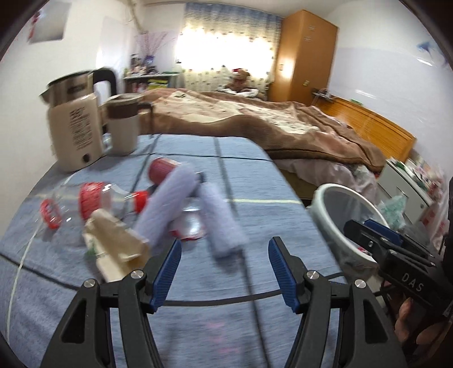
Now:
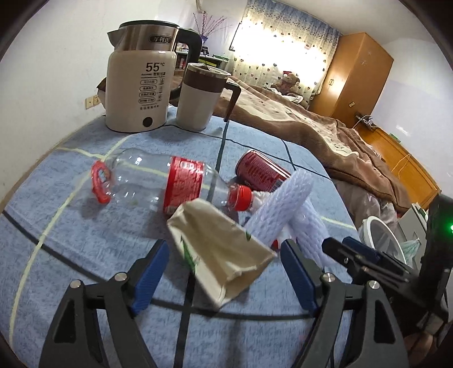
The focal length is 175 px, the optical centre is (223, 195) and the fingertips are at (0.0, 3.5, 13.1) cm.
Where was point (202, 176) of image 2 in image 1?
[99, 193]
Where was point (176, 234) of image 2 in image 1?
[87, 238]
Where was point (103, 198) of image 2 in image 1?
[53, 225]
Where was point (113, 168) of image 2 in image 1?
[55, 202]
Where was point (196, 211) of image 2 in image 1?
[96, 218]
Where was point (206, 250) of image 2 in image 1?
[111, 246]
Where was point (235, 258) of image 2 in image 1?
[125, 249]
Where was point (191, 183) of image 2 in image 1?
[92, 200]
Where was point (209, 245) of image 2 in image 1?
[111, 243]
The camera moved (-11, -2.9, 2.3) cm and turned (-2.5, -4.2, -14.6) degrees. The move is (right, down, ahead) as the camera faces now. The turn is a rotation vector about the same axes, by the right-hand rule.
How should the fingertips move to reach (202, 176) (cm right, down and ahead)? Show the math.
In image 1: (99, 193)
Lens distortion: too large to triangulate
Depth by eye: about 15.8 cm
Right of the camera = (x - centre x) * depth / focal length = (202 - 223) * 15.8 / 175 = -1.9 cm
Down from the camera = (y - centre y) * depth / focal length = (176 - 195) * 15.8 / 175 = -1.7 cm
From the fingertips = (right, down, depth) - fingertips = (-1.9, -1.7, 15.8) - (0.0, 3.5, 13.1) = (-1.9, -5.2, 2.7) cm
Would the fingertips close on that exact spot? no
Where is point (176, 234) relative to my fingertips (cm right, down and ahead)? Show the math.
In image 1: (87, 238)
Lens distortion: too large to triangulate
Depth by eye: about 13.8 cm
Right of the camera: about -3.9 cm
Down from the camera: about 3.2 cm
From the fingertips = (right, down, depth) - fingertips = (-3.9, 3.2, 13.8) - (0.0, 3.5, 13.1) = (-3.9, -0.3, 0.7) cm
Would the fingertips close on that exact spot? maybe
